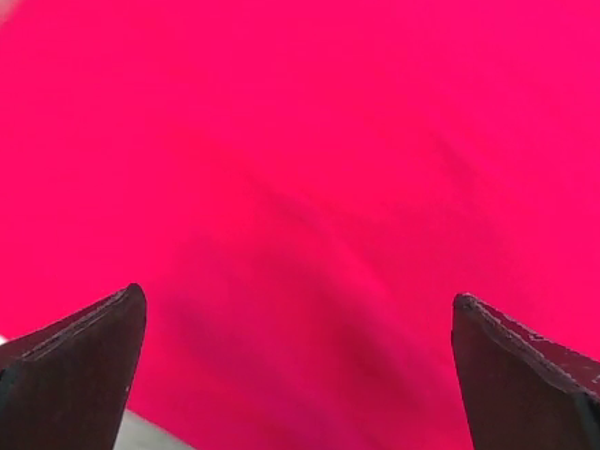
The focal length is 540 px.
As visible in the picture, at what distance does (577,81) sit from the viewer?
0.277 metres

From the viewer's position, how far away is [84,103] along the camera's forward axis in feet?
0.754

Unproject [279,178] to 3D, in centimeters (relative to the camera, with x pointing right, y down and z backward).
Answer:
(-0.9, -2.1, -24.3)

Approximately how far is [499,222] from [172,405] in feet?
0.588

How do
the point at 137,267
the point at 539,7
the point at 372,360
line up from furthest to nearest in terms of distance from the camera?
the point at 539,7
the point at 372,360
the point at 137,267

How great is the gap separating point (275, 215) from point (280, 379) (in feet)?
0.246

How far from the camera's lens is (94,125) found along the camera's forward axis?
0.230 metres

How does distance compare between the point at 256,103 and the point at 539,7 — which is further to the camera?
the point at 539,7

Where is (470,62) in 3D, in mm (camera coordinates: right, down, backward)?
(85, -81, -265)

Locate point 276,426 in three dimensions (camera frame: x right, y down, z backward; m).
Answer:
(-0.011, 0.092, -0.243)

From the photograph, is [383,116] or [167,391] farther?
[383,116]

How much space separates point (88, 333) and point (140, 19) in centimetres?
16.6

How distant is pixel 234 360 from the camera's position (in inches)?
9.43

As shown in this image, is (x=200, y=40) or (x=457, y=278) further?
(x=457, y=278)

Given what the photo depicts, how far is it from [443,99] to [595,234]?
11.1 cm

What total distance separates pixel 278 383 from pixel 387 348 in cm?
5.5

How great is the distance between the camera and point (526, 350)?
98 mm

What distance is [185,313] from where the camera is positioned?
0.235 meters

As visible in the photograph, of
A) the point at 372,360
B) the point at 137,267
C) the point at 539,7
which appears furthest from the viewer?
the point at 539,7

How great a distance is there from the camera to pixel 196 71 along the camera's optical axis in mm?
238

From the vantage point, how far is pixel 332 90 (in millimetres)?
251

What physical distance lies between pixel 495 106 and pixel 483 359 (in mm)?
182

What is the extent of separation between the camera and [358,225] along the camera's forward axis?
251mm
